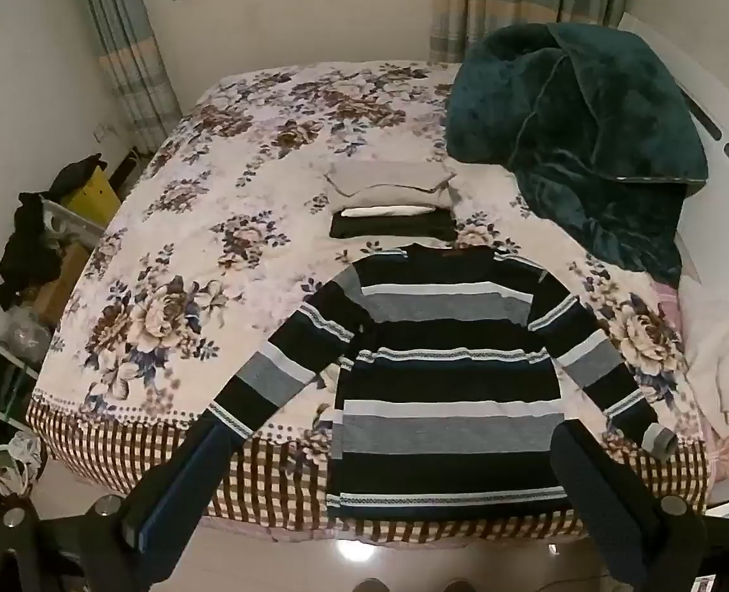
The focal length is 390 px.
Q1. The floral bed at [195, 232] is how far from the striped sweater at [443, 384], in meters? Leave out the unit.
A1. 0.777

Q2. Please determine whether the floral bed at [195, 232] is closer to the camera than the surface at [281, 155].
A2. yes

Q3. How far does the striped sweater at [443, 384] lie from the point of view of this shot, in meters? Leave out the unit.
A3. 0.708

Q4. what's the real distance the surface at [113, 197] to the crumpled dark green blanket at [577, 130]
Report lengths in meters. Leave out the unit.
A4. 2.076

